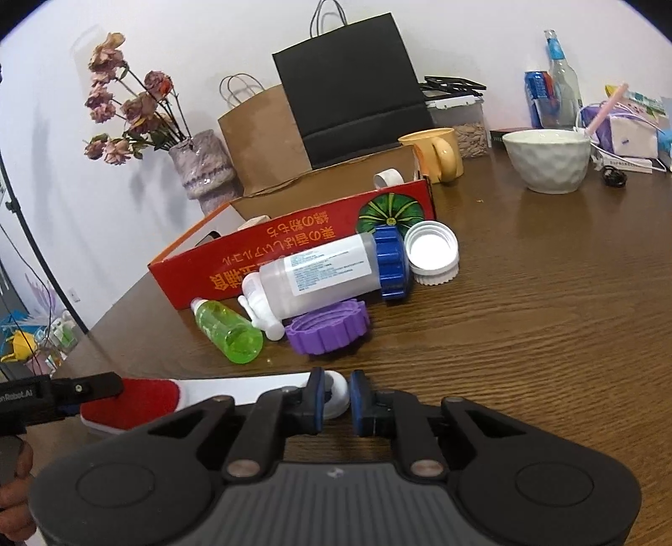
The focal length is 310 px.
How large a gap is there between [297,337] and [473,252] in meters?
0.167

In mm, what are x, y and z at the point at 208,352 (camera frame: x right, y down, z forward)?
(-116, 45, 262)

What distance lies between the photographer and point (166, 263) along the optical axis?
32.1 centimetres

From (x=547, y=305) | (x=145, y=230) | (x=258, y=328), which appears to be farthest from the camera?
(x=145, y=230)

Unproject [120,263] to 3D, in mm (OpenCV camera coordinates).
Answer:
(-887, -159, 1051)

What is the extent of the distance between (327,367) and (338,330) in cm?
2.9

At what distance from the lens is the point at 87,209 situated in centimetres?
91.8

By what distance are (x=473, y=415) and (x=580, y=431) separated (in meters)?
0.081

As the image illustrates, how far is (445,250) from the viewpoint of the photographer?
0.223 m

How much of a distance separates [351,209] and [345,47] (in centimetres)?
44.0

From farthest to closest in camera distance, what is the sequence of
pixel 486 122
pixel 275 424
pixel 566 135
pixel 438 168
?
pixel 486 122, pixel 438 168, pixel 566 135, pixel 275 424

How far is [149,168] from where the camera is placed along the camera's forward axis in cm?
78.4

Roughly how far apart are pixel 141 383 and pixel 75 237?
138.0cm

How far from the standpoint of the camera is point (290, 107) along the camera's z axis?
1.757 ft

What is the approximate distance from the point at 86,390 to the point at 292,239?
0.213m

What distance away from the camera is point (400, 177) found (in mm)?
396

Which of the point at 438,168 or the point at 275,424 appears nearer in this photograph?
the point at 275,424

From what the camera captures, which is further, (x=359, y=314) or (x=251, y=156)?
(x=251, y=156)

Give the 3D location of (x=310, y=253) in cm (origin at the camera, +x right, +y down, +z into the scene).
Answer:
(-1.9, -3.4, 21.5)

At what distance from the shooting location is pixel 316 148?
1.884ft

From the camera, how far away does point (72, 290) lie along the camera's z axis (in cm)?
125.8

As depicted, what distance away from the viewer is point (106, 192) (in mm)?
859

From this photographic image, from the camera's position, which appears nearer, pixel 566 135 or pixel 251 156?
pixel 566 135
